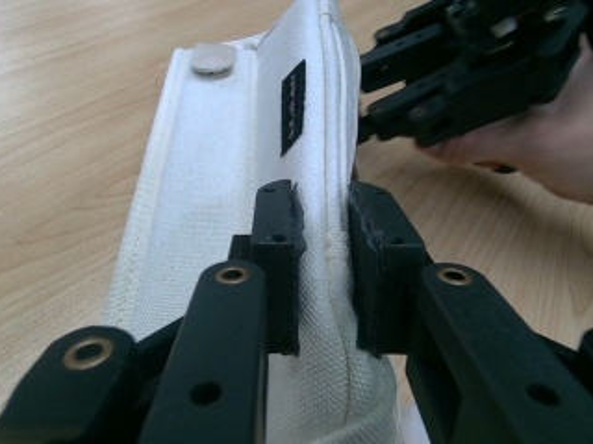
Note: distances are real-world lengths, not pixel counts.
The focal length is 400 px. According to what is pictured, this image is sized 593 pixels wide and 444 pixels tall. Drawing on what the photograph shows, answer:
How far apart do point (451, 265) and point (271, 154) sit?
0.364ft

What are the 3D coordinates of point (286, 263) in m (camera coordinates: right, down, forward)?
(-0.002, 0.009, 0.084)

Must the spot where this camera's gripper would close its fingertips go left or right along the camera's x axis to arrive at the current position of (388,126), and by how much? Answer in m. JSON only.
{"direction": "right", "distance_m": 0.034}

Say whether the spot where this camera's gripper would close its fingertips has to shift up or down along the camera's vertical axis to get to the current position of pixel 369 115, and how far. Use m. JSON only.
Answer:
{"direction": "up", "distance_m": 0.054}

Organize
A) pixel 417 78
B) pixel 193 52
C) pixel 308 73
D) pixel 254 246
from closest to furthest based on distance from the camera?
pixel 254 246 → pixel 308 73 → pixel 417 78 → pixel 193 52

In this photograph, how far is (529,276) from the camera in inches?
9.57

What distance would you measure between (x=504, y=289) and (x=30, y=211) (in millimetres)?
251

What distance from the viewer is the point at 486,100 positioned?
0.581 feet

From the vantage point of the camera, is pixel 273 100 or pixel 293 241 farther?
pixel 273 100

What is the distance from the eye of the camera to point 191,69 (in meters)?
0.248

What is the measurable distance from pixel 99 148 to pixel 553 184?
24.4 cm

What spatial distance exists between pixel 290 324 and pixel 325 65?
11.1 centimetres

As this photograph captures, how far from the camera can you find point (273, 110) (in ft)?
0.621

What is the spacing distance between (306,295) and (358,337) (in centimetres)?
1.6

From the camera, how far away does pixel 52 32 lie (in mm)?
255

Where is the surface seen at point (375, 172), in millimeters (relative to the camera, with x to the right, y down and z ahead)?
(51, -32, 260)

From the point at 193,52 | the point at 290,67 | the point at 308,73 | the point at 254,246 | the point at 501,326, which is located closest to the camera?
the point at 501,326

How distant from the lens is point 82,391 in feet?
0.170

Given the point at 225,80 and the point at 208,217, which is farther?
the point at 225,80

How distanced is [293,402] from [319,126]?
0.281 feet

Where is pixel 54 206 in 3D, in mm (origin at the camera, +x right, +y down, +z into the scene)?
(-113, -7, 187)

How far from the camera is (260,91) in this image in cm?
22.1

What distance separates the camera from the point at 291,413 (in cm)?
9.6

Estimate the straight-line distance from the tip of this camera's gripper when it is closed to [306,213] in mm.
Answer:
8

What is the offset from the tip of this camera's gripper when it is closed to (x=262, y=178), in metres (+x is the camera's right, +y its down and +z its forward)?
(-0.025, -0.022, 0.072)

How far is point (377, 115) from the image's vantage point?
0.625ft

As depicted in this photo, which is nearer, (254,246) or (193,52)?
(254,246)
